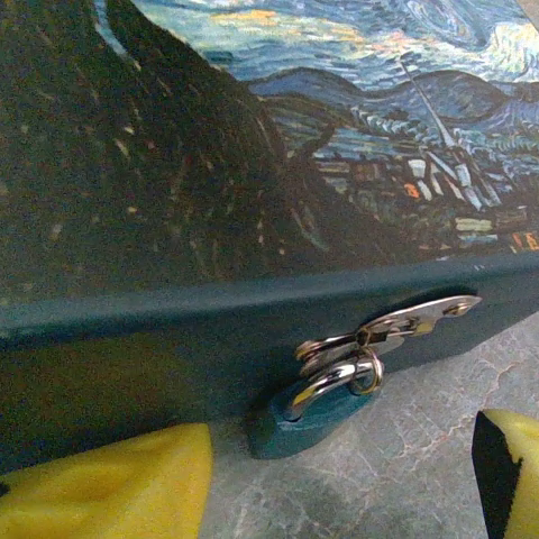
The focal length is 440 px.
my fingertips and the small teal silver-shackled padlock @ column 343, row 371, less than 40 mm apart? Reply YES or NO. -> YES
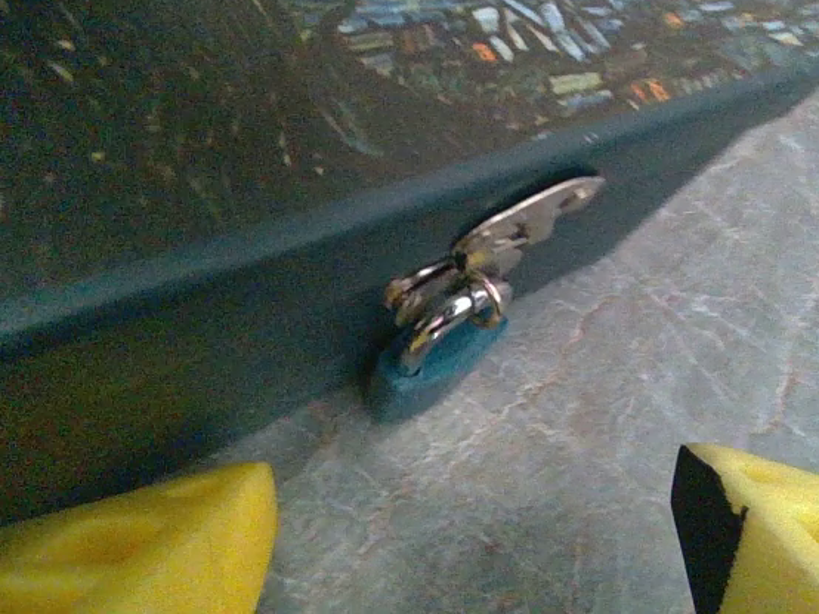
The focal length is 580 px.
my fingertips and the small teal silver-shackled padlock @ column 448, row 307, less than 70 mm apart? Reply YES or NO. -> YES
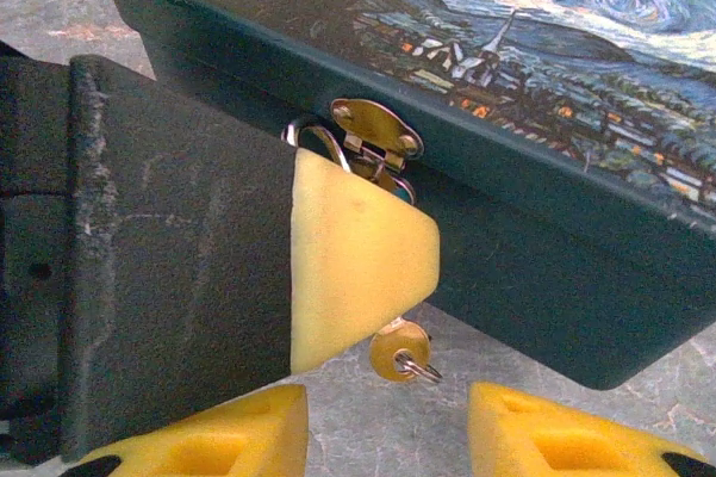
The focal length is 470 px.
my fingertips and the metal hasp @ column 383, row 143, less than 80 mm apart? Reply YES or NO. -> YES
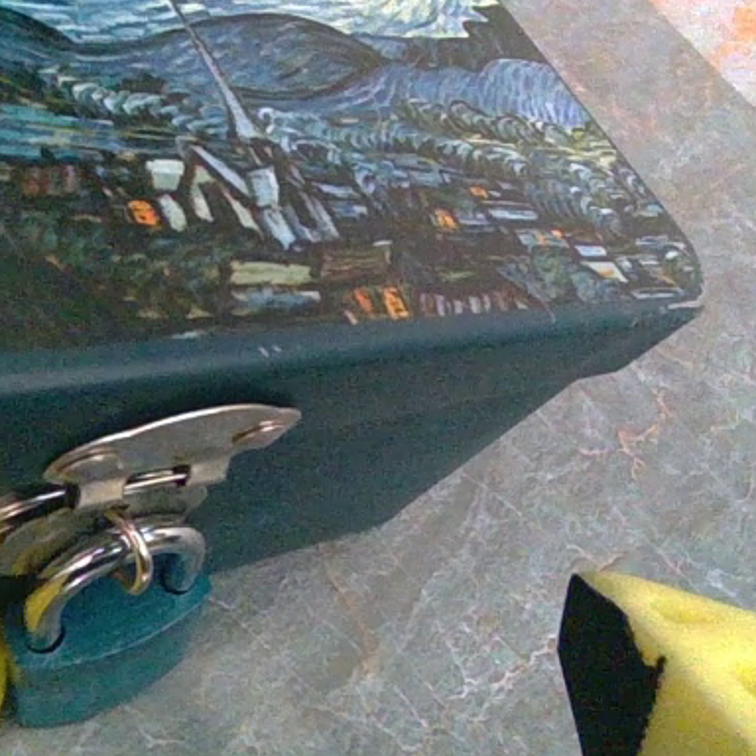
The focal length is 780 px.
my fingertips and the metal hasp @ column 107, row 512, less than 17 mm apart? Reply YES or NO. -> NO
